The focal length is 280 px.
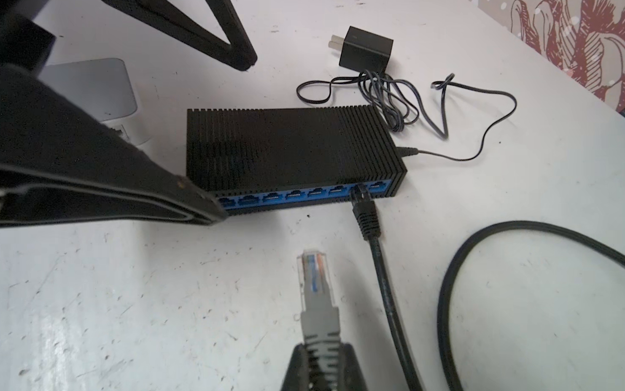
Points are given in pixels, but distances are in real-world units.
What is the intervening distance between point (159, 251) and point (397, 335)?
0.460 feet

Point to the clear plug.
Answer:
(314,275)

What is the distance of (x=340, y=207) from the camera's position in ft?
0.656

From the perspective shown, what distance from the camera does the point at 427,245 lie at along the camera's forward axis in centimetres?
19.3

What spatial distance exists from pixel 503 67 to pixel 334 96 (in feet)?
0.809

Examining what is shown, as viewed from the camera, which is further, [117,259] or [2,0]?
[117,259]

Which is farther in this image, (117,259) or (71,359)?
(117,259)

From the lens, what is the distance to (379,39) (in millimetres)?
289

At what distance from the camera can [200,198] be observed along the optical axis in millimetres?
112

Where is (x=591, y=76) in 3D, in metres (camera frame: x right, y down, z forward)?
(0.394, -0.157, 0.383)

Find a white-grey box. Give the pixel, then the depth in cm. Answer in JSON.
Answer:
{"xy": [95, 82], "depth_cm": 20.2}

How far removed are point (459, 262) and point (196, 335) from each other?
0.527 feet

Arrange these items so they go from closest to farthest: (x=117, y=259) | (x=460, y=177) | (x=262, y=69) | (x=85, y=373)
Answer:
(x=85, y=373) → (x=117, y=259) → (x=460, y=177) → (x=262, y=69)

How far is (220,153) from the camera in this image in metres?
0.177

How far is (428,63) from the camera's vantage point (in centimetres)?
33.1

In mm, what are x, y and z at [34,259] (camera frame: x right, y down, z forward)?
(-146, 31, 155)

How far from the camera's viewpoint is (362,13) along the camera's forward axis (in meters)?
0.376

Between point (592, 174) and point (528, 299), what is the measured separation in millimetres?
173

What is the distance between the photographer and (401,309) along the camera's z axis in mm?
167
